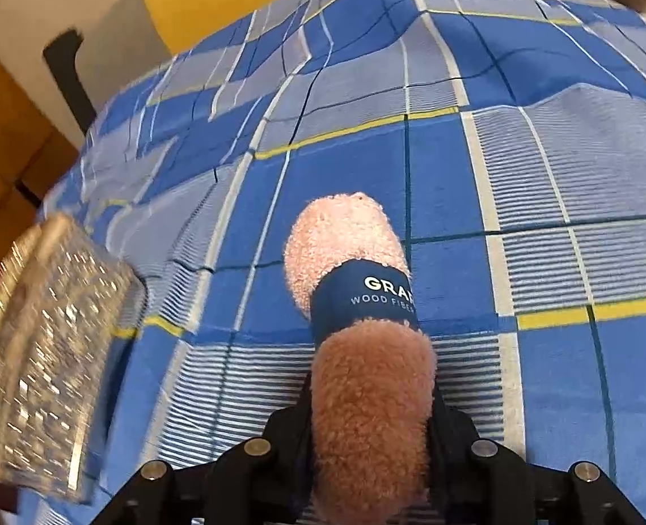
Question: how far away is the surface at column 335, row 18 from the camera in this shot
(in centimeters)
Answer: about 38.6 centimeters

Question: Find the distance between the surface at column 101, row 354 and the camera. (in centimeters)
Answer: about 19.1 centimeters

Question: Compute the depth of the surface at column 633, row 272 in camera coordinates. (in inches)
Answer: about 4.2 inches

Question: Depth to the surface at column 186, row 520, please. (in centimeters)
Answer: about 6.3 centimeters

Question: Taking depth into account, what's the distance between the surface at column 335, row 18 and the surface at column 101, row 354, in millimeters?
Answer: about 456 millimeters

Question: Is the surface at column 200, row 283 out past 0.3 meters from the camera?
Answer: no

